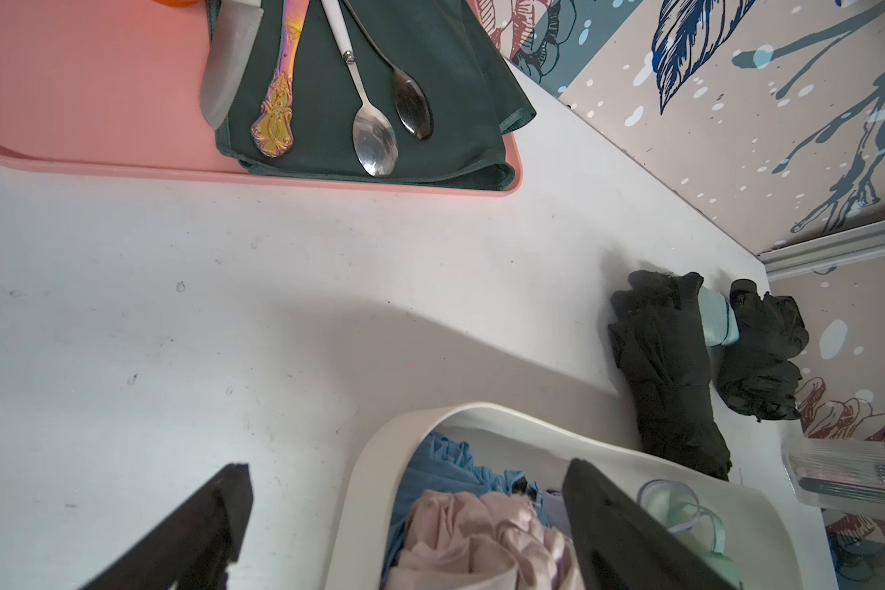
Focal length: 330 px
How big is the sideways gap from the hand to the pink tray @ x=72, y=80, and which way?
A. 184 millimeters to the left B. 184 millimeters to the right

A

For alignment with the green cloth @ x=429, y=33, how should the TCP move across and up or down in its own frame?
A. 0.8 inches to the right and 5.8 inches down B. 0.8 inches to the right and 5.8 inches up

B

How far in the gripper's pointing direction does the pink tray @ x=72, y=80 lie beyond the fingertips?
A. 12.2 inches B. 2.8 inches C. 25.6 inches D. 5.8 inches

D

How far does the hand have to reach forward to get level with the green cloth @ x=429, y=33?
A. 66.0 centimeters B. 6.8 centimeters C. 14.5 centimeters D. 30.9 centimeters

D

